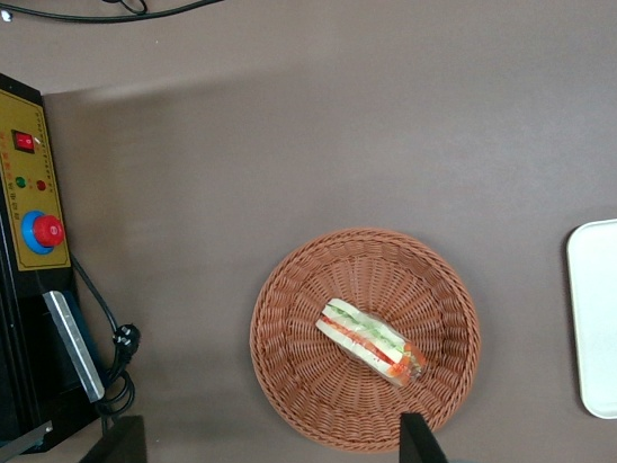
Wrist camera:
To reach the round reddish-brown basket located at 312,383, which way would the red button located at 48,231 need to slide across the image, right or left? right
Hey, how would you shift the sandwich located at 372,343 so it ends up where the red button located at 48,231 is? Use the camera's left/right, up/down and forward/back. (Unit: mm) left by 425, up by 137, forward by 76
Quick check: is the sandwich located at 372,343 less than 80mm wide? yes
The round reddish-brown basket located at 312,383 won't move. To reach it, does the red button located at 48,231 go up or down in the image? down
